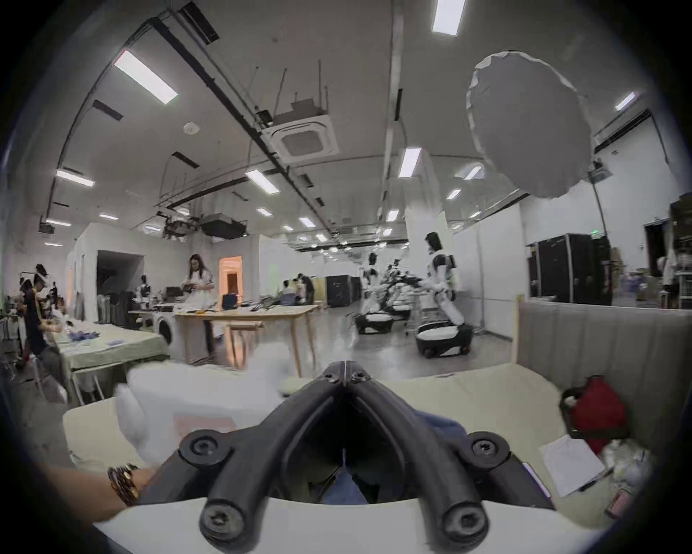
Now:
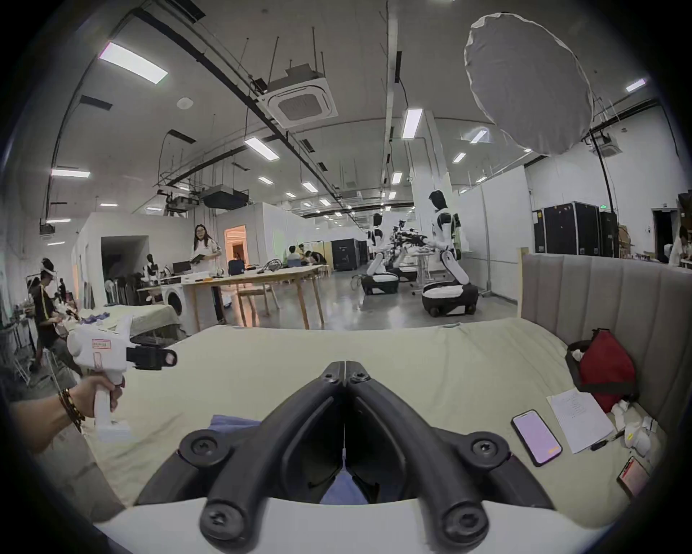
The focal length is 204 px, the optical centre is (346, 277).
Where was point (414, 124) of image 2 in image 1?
[412, 164]
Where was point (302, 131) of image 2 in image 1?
[303, 166]
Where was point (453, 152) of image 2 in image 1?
[447, 189]
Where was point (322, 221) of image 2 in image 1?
[317, 255]
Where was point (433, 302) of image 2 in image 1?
[428, 344]
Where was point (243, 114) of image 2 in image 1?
[247, 145]
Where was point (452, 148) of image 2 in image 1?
[447, 185]
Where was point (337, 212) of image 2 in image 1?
[333, 247]
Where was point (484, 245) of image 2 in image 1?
[478, 282]
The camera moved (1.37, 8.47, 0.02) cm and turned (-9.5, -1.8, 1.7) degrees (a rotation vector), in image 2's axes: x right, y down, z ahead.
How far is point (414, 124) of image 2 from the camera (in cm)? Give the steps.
Same point in image 1: (412, 164)
Lens distortion: too large to triangulate
Estimated depth ≈ 330.9 cm
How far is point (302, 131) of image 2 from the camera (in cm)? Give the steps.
Same point in image 1: (303, 166)
Lens distortion: too large to triangulate
Estimated depth ≈ 562.0 cm
